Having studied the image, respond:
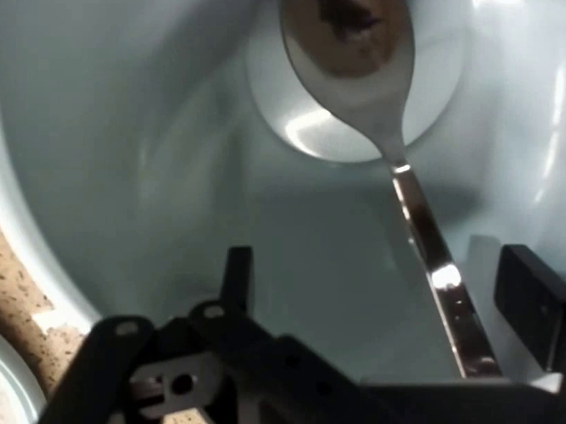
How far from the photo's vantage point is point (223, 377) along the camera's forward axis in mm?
114

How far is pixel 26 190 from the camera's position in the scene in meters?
0.11

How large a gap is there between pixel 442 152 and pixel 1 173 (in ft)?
0.46

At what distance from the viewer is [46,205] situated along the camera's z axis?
115mm

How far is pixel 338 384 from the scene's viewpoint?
0.09 meters

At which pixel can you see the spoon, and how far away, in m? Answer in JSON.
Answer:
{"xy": [386, 119], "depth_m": 0.160}

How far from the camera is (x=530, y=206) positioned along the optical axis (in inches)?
6.44

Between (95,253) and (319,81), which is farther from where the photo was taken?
(319,81)

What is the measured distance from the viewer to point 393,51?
15.3cm

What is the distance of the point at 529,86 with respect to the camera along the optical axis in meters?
0.16

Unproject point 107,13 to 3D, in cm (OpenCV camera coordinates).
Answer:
(-4.2, -4.7, 12.2)

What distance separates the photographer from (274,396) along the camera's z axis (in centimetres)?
8.6

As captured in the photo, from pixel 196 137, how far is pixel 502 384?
110 mm

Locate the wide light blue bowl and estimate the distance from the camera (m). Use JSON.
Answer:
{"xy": [130, 143], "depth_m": 0.140}

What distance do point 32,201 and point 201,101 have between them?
0.07 meters

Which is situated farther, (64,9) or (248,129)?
(248,129)

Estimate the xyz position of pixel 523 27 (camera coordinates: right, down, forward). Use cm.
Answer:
(7.6, -5.8, 16.1)

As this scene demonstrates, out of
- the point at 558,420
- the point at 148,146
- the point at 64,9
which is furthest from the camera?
the point at 148,146

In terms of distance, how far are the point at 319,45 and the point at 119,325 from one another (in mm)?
99
